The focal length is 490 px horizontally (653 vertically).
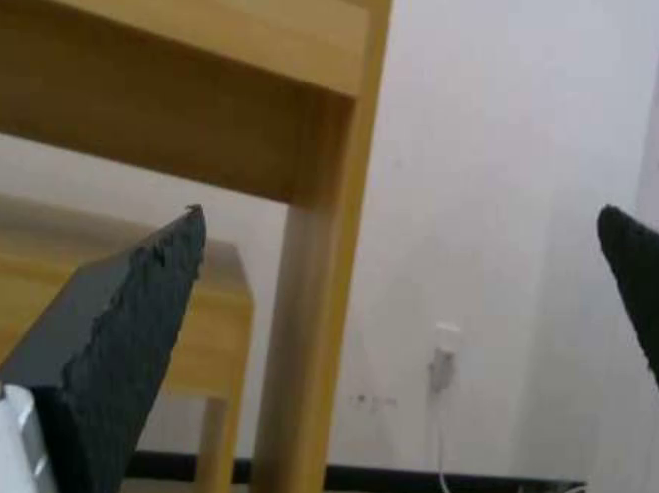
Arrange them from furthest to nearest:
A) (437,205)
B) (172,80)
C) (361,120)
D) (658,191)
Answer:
(437,205)
(658,191)
(172,80)
(361,120)

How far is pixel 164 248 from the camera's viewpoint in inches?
4.10

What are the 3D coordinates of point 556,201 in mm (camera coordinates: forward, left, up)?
(1401, -687, 102)

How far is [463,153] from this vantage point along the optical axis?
1.320 metres

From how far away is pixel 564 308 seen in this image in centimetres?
144.9

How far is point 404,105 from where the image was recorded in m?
1.269

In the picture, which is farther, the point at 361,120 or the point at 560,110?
the point at 560,110

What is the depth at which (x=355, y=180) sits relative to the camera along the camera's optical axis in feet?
1.760

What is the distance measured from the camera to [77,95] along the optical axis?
0.752 metres

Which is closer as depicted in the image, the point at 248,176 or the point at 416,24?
the point at 248,176

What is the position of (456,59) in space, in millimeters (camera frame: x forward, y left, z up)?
(1287, -349, 386)

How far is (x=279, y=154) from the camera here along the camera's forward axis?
84.0cm

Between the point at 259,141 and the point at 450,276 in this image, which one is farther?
the point at 450,276

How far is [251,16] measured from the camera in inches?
19.51

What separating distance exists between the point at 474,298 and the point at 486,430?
0.316 meters

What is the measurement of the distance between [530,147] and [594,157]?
234mm

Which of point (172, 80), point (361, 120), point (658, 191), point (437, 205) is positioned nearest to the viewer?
point (361, 120)

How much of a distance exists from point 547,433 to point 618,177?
65.0 cm

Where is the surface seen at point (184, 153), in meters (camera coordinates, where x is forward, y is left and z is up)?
(0.808, 0.235, 0.115)

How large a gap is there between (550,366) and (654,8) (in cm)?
90.3

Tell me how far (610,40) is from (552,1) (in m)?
0.224

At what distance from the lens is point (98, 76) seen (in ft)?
2.453

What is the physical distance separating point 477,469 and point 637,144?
91.3cm
